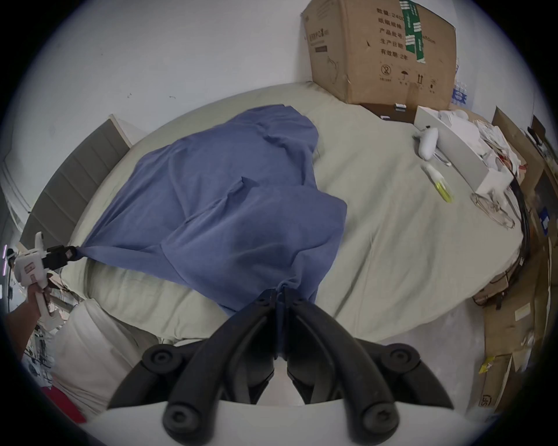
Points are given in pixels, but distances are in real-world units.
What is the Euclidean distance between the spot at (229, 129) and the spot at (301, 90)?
approx. 20.9 inches
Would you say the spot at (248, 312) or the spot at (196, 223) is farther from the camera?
the spot at (196, 223)
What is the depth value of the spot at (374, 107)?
approx. 15.5 inches
